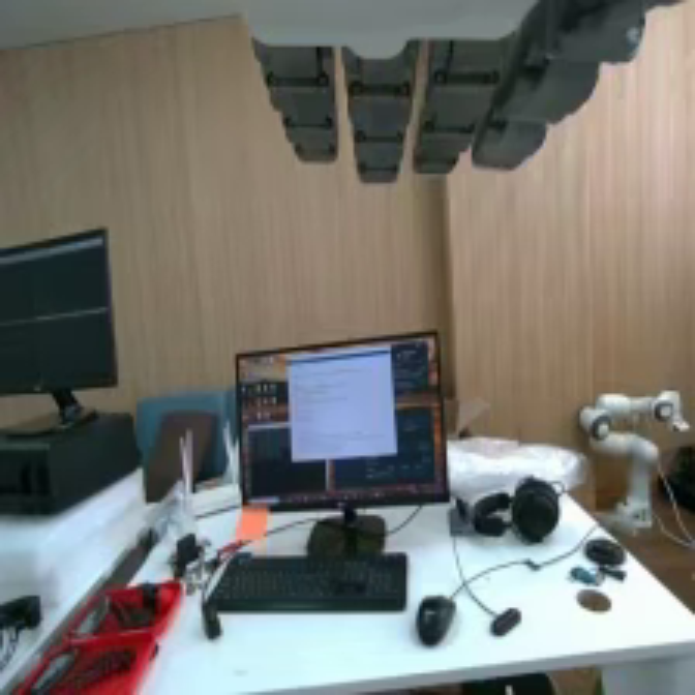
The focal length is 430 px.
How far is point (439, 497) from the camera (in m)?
1.04
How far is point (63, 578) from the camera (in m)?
1.00
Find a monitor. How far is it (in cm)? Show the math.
Location: (349, 429)
Edges: (239, 445), (443, 431)
Apparent span = √((443 - 239)² + (445 - 431)²) = 204 px
Real span ≈ 52.7 cm
Distance = focal length · real span / apparent span = 430 · 52.7 / 204 = 111.1 cm
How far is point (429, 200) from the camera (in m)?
2.68
